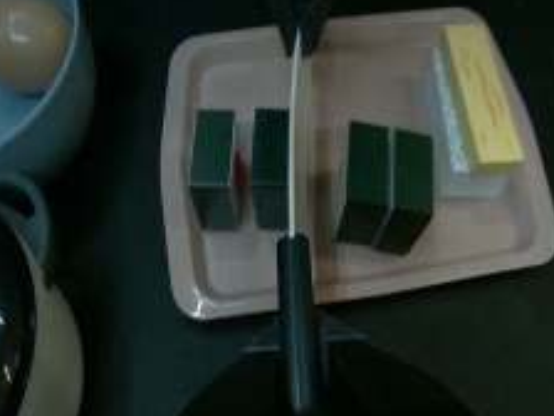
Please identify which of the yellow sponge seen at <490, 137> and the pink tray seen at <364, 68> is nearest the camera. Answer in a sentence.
Of the yellow sponge seen at <490, 137> and the pink tray seen at <364, 68>, the camera is closer to the yellow sponge.
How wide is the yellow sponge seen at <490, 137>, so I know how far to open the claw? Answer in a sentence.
In reality, the yellow sponge seen at <490, 137> is 2.6 centimeters wide.
